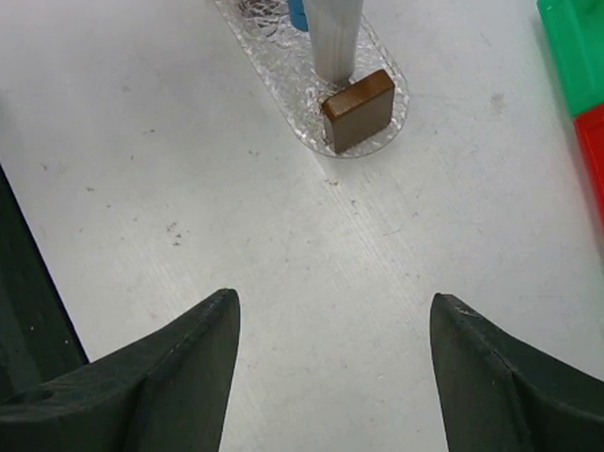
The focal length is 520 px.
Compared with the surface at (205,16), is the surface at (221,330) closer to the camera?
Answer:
Yes.
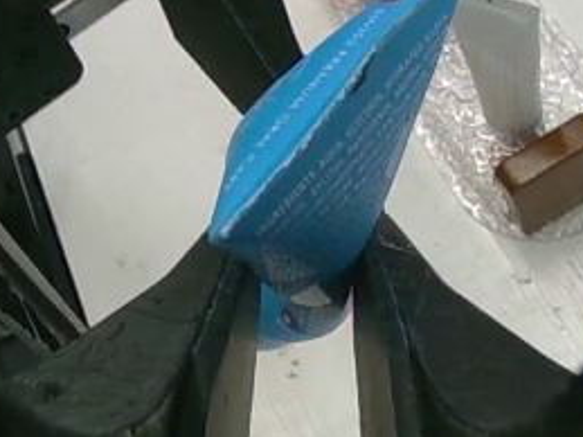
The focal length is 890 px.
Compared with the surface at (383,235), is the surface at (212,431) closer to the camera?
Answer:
Yes.
